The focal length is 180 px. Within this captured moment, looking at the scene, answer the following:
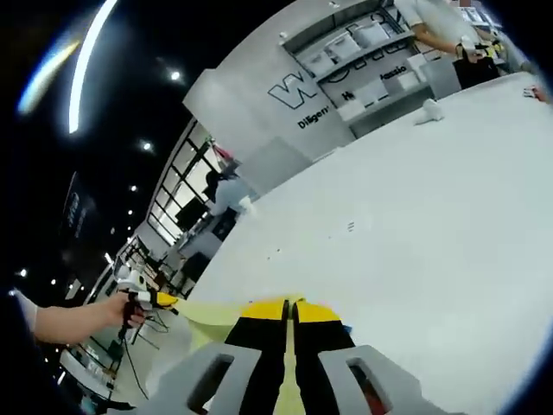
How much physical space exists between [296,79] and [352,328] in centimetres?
257.4

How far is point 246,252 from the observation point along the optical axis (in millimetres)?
607

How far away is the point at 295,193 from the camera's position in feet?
2.441

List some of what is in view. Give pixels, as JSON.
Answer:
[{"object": "garment", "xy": [207, 313]}]

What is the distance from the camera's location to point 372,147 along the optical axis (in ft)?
1.884

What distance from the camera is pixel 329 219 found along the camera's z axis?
42.4 cm

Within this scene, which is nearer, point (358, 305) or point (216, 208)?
point (358, 305)

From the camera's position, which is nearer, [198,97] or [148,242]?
[198,97]

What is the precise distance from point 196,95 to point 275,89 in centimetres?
120.6

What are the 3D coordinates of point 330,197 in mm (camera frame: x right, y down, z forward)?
(120, -55, 503)

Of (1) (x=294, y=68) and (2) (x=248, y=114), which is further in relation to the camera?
(2) (x=248, y=114)

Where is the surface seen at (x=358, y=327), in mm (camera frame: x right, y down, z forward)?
(87, 135, 184)

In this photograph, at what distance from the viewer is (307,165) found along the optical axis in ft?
4.230

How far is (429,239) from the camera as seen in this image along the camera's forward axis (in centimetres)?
20.0

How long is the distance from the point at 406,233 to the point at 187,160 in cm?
443.8

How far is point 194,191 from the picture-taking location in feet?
13.579

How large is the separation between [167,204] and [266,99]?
14.502 ft

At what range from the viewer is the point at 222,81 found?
6.567 feet
